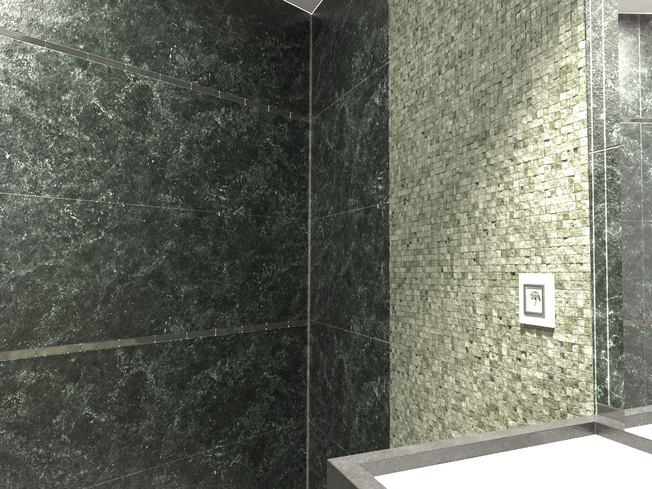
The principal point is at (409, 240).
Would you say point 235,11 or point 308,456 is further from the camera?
point 308,456

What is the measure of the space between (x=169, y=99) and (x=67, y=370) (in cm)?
118

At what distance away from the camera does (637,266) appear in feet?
3.53

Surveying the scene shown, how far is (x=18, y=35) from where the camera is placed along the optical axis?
1978mm

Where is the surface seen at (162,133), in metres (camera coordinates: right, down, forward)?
(-1.07, -0.46, 2.41)

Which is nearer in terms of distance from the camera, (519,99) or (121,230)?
(519,99)

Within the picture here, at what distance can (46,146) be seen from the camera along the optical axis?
204 cm

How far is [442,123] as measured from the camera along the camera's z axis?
6.00 feet

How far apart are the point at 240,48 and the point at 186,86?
39 centimetres

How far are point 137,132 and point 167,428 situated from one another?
1.27m

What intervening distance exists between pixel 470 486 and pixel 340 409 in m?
1.71

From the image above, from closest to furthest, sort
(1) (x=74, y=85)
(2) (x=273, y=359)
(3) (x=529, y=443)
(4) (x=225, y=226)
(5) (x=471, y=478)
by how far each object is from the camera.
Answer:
(5) (x=471, y=478) < (3) (x=529, y=443) < (1) (x=74, y=85) < (4) (x=225, y=226) < (2) (x=273, y=359)

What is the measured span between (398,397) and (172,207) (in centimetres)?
129

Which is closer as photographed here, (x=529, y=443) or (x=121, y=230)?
(x=529, y=443)

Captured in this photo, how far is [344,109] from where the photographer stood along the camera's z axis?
265 cm

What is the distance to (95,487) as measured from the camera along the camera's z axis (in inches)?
84.6

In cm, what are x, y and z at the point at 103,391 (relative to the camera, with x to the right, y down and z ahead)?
(-120, 59, 218)

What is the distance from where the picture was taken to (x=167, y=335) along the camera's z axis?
7.88 feet

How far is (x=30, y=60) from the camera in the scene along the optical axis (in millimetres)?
2007

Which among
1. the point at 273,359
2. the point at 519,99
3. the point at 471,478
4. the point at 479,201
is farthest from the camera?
the point at 273,359

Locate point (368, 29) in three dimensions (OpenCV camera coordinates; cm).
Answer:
(-17, -91, 241)

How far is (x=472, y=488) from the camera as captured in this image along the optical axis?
1009 millimetres

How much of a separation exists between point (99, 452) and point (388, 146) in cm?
164
